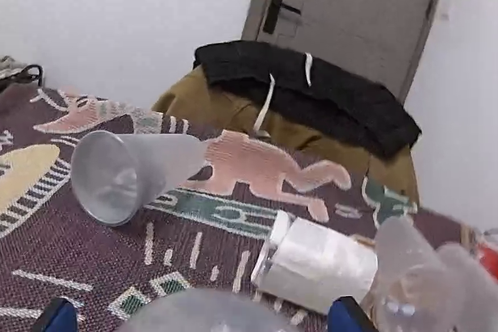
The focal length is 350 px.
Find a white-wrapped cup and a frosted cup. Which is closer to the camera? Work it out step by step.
White-wrapped cup: pixel (314, 265), depth ≈ 25.4 cm
Frosted cup: pixel (128, 174), depth ≈ 29.6 cm
Compare the depths: 25.4 < 29.6
Answer: white-wrapped cup
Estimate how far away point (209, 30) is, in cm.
152.9
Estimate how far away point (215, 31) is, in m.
1.528
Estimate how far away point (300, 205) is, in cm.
44.4
